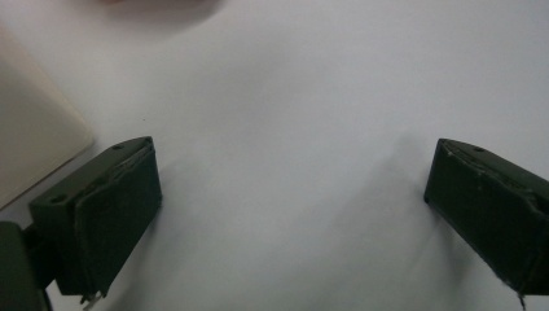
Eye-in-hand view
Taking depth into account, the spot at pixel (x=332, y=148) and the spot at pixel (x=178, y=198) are 58mm apart.
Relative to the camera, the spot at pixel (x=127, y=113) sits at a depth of 109mm.
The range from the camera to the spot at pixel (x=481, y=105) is 116mm.
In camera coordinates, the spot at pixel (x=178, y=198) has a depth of 97mm.
